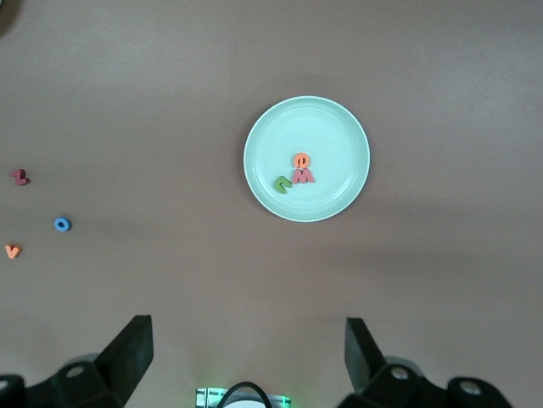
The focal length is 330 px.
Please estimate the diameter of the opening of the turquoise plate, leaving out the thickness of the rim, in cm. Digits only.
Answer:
18.9
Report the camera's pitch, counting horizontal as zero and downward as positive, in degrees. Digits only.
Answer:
75
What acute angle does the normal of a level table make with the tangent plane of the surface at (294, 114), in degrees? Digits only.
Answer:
77
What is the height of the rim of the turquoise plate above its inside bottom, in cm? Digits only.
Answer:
2.1
